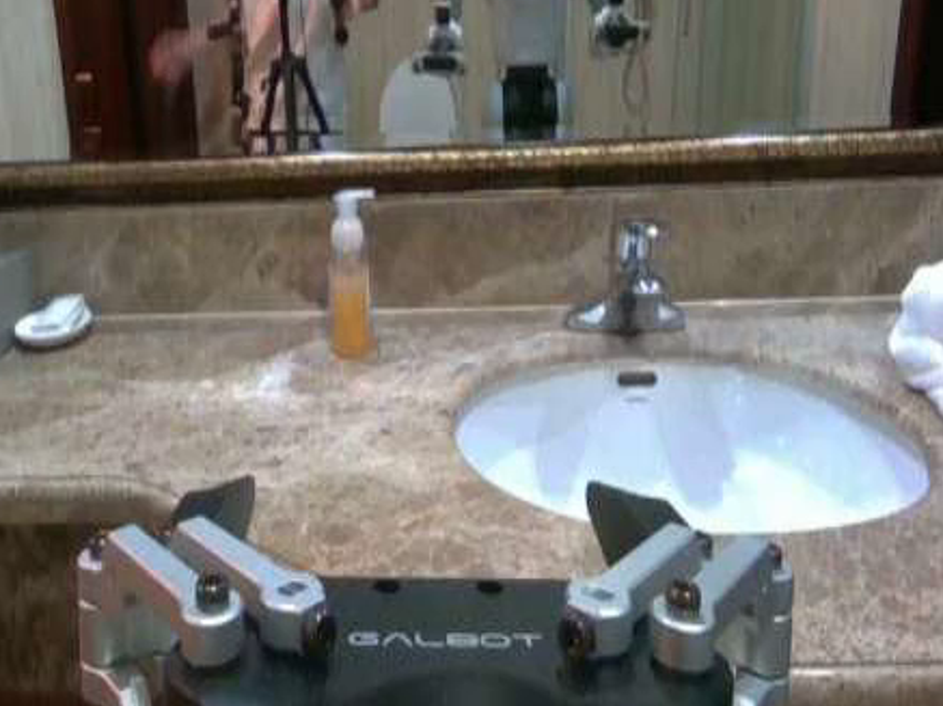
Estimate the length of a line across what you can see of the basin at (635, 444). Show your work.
True size: about 43.9 cm
Opposite edges: (453, 436), (923, 458)
Size in pixels = sqrt((923 - 453)^2 + (458 - 436)^2) = 471 px
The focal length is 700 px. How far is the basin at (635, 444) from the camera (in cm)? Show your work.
Distance from the camera = focal length * true size / size in pixels = 700 * 43.9 / 471 = 65.2 cm
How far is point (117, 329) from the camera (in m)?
0.94
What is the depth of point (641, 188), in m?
0.91
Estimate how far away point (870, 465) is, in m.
0.65
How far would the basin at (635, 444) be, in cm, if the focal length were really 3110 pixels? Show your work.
Distance from the camera = focal length * true size / size in pixels = 3110 * 43.9 / 471 = 289.9 cm
